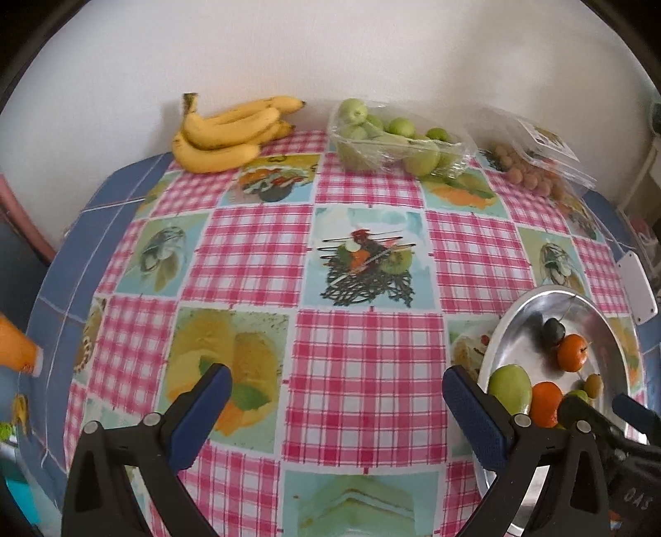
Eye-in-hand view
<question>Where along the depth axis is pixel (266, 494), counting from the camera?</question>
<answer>Roughly 13.7 cm from the viewpoint.</answer>
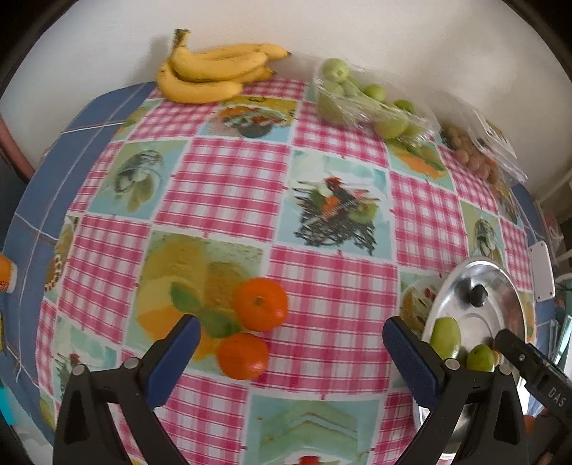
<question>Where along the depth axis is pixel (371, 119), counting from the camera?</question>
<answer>Roughly 22.9 cm from the viewpoint.</answer>
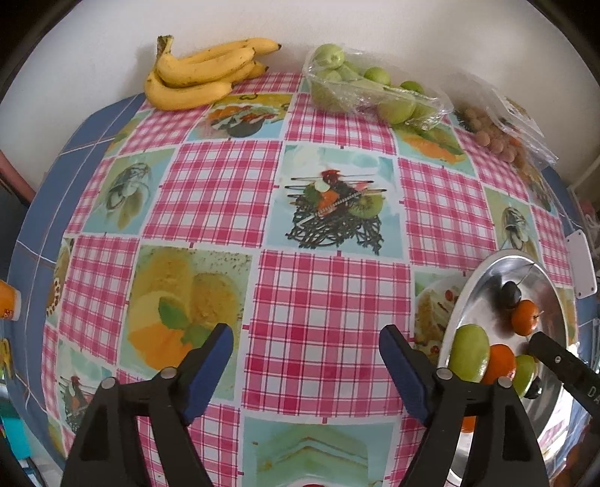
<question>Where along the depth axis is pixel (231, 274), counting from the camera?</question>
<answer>Roughly 17.2 cm from the viewpoint.</answer>
